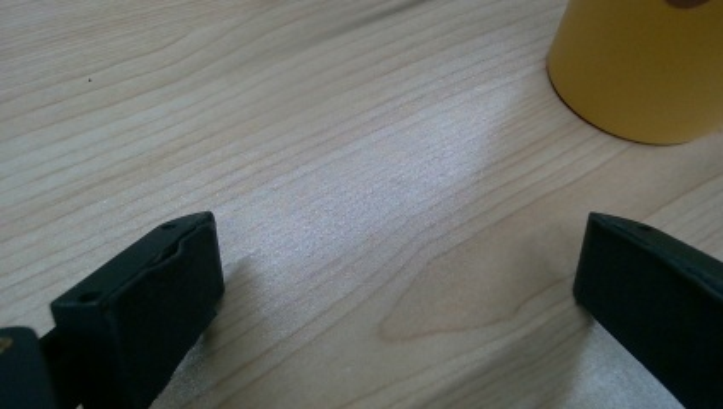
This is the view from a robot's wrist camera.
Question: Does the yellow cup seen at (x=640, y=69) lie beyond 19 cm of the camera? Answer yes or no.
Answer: No

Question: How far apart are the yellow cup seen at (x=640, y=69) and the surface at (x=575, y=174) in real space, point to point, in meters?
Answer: The distance is about 0.032 m.

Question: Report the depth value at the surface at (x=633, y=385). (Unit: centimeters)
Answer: Approximately 8.7 cm.

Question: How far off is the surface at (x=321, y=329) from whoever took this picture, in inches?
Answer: I'd estimate 3.7 in.

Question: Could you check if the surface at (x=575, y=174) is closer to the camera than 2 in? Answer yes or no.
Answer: No

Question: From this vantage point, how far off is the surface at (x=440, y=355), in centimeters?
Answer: Somewhere near 9.0 cm.

